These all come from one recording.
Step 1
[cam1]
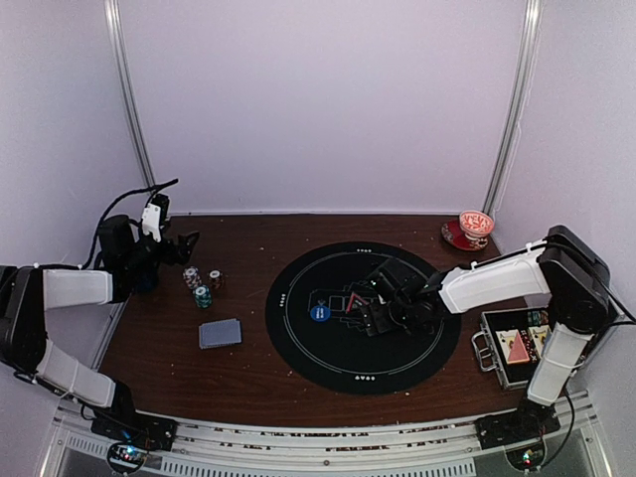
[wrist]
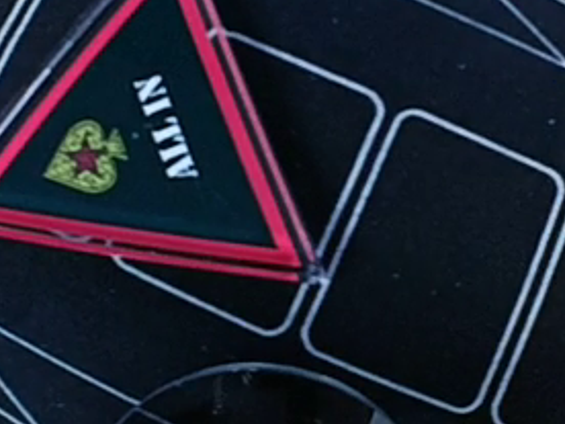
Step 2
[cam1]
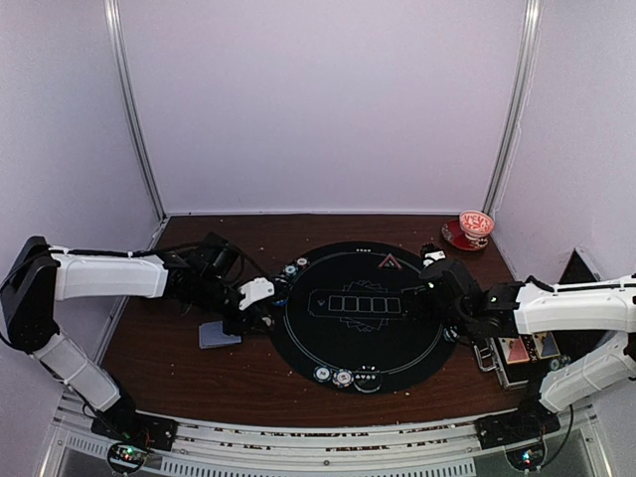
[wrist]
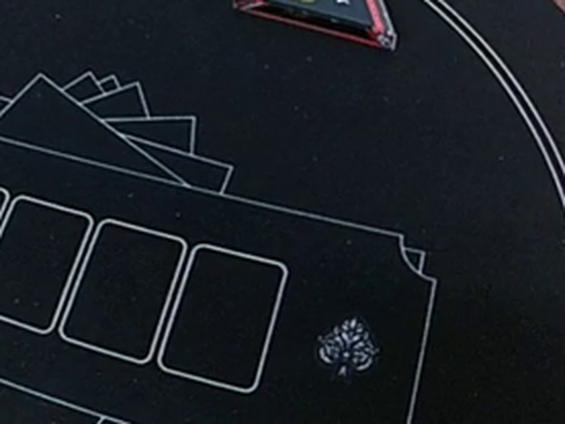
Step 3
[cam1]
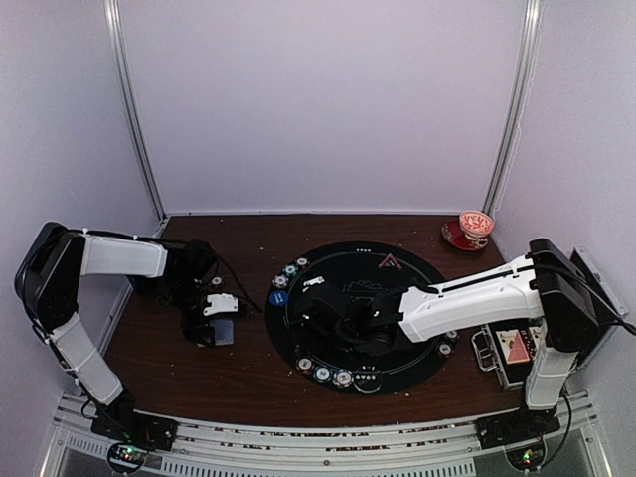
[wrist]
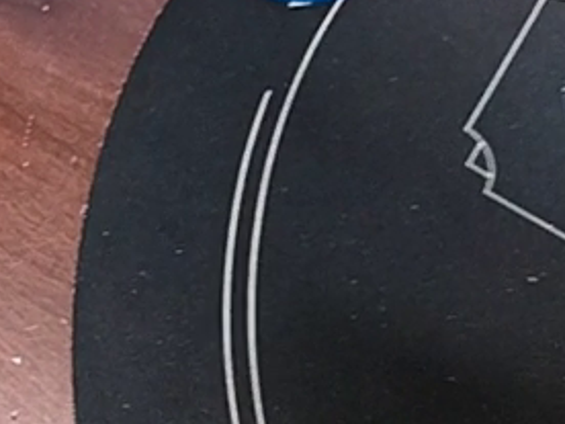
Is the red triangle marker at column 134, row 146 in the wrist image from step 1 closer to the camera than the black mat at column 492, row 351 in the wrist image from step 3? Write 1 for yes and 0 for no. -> 1
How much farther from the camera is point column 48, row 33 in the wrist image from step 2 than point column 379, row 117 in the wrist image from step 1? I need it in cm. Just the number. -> 16
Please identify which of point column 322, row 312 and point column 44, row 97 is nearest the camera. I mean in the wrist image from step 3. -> point column 322, row 312
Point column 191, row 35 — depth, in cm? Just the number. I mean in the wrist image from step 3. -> 22
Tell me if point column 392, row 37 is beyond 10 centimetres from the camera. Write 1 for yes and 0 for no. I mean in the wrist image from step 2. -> 1
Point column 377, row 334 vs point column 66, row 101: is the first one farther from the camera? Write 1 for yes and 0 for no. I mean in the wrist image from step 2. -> 0
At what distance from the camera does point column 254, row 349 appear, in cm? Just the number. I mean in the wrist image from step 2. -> 22
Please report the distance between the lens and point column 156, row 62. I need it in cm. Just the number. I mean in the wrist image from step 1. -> 12
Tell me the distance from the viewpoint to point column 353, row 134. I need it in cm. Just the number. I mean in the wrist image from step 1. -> 12
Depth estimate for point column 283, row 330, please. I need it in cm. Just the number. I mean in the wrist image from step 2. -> 23
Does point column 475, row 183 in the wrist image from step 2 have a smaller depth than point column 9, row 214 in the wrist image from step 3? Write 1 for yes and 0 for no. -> 0
